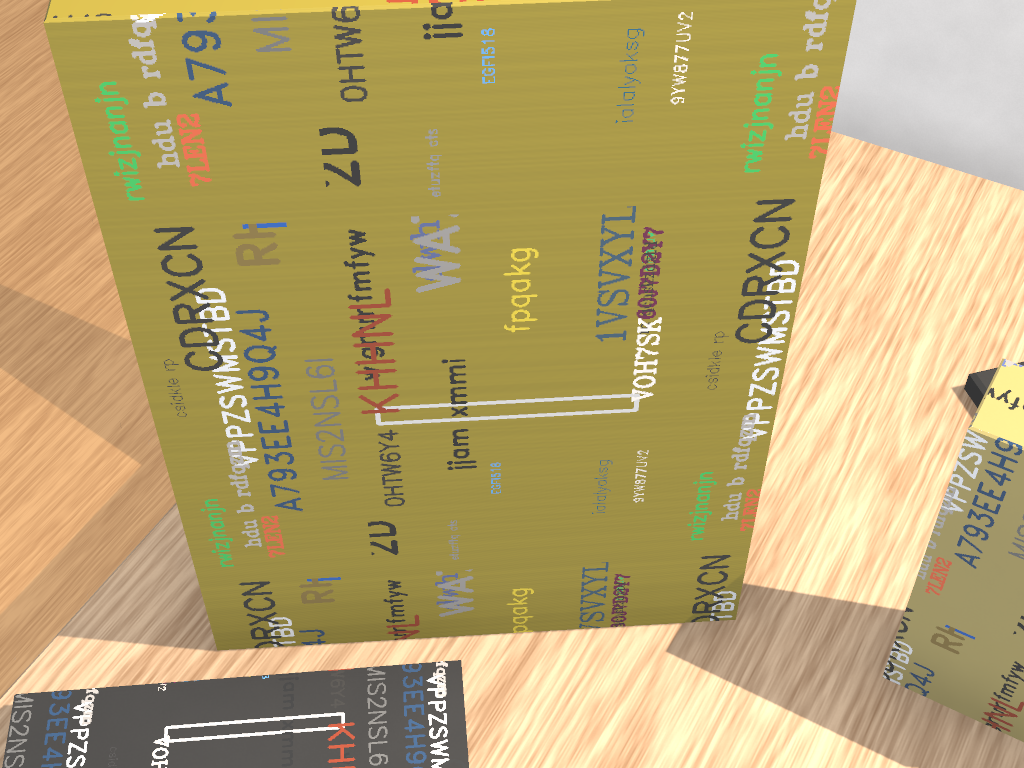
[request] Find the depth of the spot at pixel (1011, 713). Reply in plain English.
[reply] Roughly 21.6 inches from the viewpoint.
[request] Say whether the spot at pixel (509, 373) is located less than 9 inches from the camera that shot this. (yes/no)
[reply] No.
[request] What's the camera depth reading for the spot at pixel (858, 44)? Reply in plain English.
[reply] Maybe 30.4 inches.
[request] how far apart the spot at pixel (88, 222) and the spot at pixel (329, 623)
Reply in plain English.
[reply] About 62.6 inches, straight-line.
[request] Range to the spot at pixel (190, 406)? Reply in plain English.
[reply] That's 18.8 inches.
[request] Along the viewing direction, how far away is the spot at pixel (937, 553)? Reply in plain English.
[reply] 20.1 inches from the camera.
